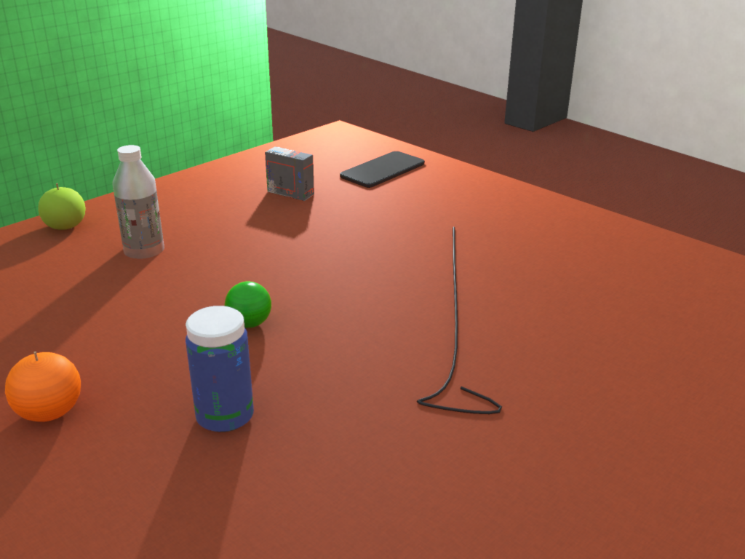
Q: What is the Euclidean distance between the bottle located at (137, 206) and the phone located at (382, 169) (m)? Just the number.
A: 0.48
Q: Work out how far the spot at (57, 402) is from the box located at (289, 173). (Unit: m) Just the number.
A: 0.61
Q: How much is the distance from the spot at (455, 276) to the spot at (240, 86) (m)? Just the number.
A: 0.89
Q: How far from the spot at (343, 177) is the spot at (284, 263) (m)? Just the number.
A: 0.32
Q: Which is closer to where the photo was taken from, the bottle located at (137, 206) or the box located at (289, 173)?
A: bottle
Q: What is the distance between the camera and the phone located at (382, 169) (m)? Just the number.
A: 1.42
